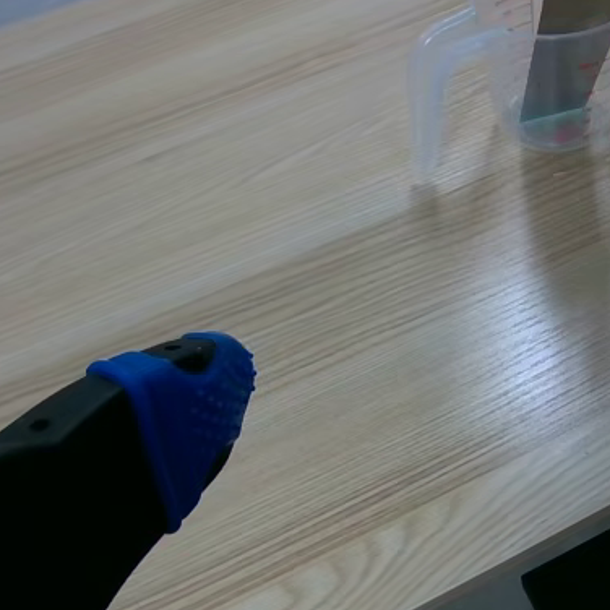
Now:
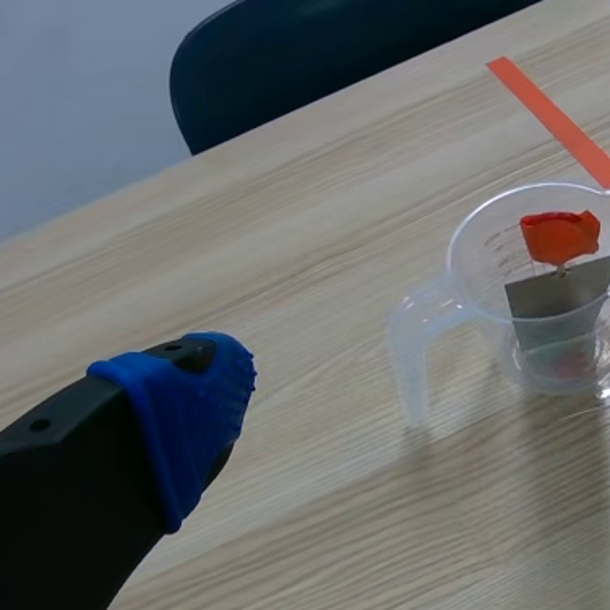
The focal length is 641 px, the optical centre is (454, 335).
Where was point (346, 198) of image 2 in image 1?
[334, 8]
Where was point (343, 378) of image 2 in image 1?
[346, 149]
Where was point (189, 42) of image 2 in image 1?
out of view
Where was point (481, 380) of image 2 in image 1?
[482, 147]
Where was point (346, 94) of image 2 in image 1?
out of view
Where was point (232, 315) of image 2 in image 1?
[223, 103]
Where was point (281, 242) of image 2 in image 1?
[269, 43]
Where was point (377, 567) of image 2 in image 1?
[393, 291]
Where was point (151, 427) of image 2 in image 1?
on the gripper
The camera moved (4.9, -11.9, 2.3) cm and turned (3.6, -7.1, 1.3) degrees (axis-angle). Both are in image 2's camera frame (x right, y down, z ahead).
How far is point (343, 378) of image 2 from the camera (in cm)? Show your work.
In image 1: (346, 149)
Lens distortion: small
With the camera's turn undone = (346, 149) rotated by (-3.6, 7.1, -1.3) degrees = (424, 196)
Parallax in y = 196 - 378 = -182 px
Pixels from centre = 196 - 335 = -139 px
Depth = (focal length * move down - pixels from centre * move ahead) / parallax = (641 * (-11.9) - (-139) * 2.3) / (-182) = (-7627.9 - (-319.7)) / (-182) = -7308.2 / (-182) = 40.2 cm
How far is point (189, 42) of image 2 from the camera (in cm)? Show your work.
In image 1: out of view, so can't triangulate
Estimated depth ≈ 58.5 cm
